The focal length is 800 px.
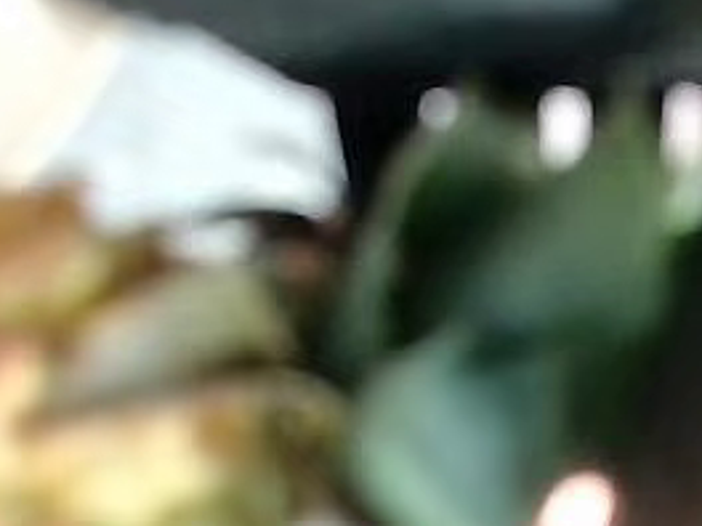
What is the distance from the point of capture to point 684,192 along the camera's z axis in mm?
76

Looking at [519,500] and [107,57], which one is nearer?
[519,500]

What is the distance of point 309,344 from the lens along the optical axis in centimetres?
10.0

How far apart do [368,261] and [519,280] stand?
0.72 inches

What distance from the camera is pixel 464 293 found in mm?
86

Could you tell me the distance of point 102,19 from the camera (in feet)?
0.233

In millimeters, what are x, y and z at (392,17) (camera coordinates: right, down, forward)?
(4, -19, 67)

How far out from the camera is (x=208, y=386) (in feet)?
0.322

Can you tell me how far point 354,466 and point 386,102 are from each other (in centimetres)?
4.1

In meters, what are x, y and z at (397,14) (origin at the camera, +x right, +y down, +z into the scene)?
(0.004, -0.019, 0.067)

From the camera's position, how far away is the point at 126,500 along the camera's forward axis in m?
0.097

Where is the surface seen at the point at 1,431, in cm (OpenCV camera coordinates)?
(-3.6, 1.8, 9.7)

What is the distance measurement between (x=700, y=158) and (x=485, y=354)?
0.030 meters

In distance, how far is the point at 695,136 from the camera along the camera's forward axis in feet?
0.248

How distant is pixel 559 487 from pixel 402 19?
2.05 inches

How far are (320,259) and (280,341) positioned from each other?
0.036ft

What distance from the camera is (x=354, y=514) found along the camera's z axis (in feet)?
0.319

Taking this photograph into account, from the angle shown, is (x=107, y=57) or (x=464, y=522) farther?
(x=107, y=57)

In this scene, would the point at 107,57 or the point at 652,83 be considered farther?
the point at 107,57

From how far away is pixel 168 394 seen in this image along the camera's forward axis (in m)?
0.097
